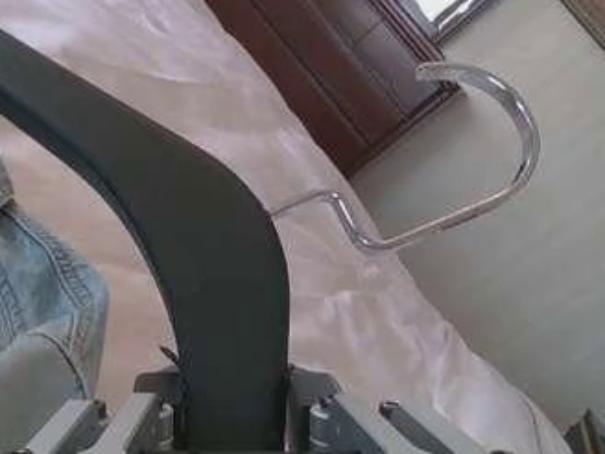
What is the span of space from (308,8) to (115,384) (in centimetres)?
267.3

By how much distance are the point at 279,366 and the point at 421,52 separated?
2.824m

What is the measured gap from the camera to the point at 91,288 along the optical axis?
40.4 centimetres

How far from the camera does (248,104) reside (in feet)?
4.134

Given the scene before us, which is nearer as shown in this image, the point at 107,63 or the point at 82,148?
the point at 82,148

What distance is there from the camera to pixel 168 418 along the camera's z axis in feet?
0.559

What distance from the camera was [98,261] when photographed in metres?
0.569

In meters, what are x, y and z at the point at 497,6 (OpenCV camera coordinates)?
(0.833, -0.960, 3.267)

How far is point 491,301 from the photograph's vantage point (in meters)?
3.454

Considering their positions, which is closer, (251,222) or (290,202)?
(251,222)

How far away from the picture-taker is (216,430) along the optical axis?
0.188 m

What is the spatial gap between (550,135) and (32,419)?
3.219 meters

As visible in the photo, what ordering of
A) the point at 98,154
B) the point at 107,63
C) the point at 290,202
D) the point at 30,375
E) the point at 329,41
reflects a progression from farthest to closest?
the point at 329,41, the point at 290,202, the point at 107,63, the point at 30,375, the point at 98,154

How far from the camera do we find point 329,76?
2.976 metres

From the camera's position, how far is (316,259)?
106.2 cm

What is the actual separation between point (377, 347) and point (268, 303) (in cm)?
85.8

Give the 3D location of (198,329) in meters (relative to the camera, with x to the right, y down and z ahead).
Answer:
(-0.029, 0.028, 0.196)
